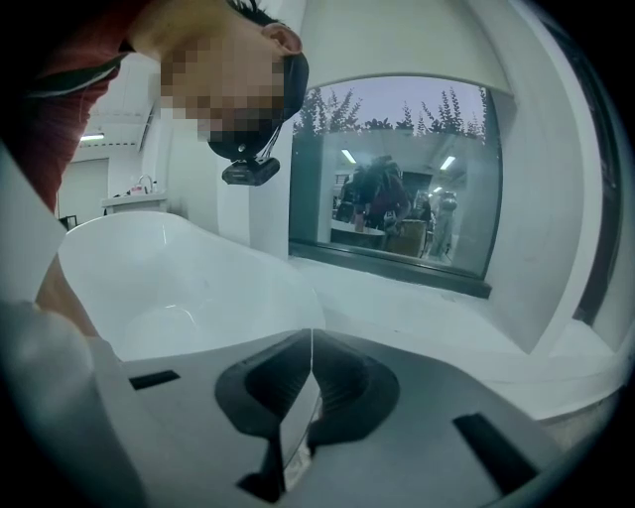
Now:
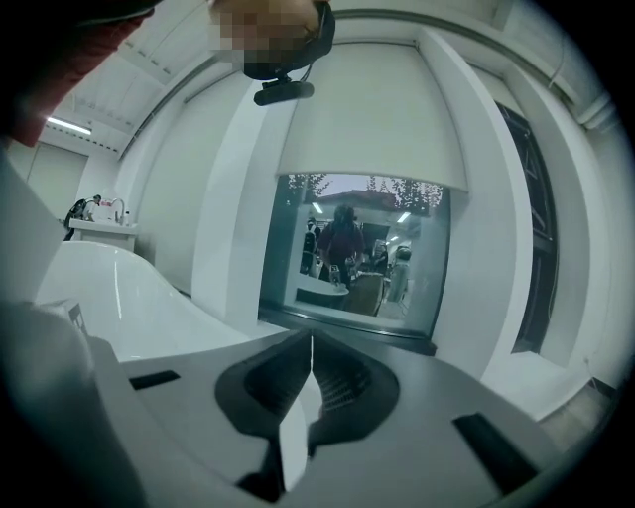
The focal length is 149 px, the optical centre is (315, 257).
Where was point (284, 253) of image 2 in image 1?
[313, 188]
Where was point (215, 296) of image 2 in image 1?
[240, 223]
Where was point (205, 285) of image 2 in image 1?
[230, 215]
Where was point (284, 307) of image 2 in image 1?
[317, 243]
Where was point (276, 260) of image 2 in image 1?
[306, 197]
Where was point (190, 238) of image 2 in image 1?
[216, 187]
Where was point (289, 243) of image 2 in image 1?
[318, 176]
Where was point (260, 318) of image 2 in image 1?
[291, 254]
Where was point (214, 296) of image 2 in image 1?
[239, 223]
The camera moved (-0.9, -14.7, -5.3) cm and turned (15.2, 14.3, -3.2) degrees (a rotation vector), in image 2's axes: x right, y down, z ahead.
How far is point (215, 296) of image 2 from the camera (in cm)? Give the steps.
In image 1: (240, 223)
Lens distortion: too large to triangulate
Estimated depth ≈ 44.7 cm
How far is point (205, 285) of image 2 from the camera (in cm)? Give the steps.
In image 1: (230, 215)
Lens distortion: too large to triangulate
Estimated depth ≈ 45.9 cm
